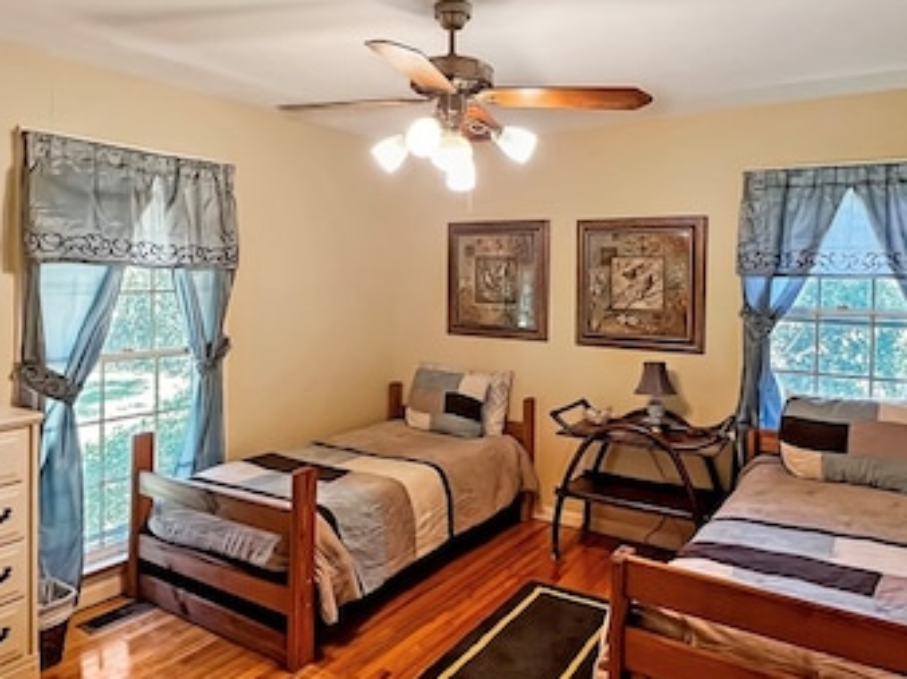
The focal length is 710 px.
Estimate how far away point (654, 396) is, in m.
3.691
